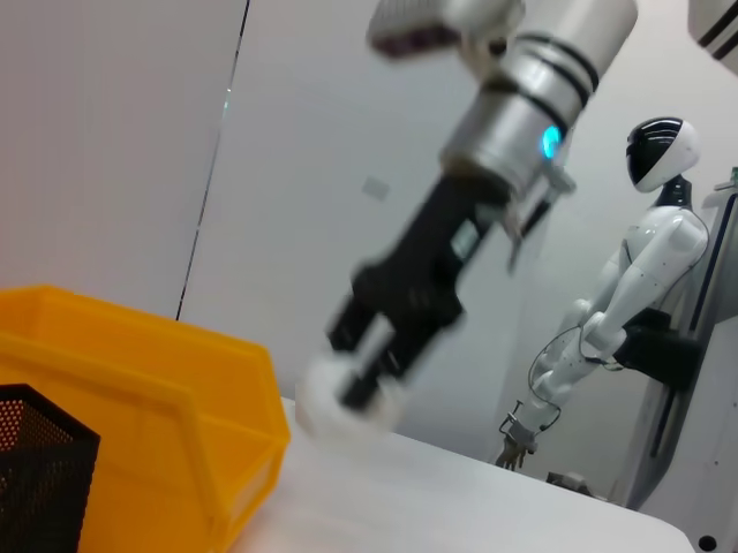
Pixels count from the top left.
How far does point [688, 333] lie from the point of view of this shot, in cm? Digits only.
191.4
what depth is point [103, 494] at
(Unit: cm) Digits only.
40.2
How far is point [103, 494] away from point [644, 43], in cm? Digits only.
239.9
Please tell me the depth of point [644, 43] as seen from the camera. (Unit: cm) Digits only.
234.3
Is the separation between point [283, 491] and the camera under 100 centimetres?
yes
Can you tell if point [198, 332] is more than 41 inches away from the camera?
no
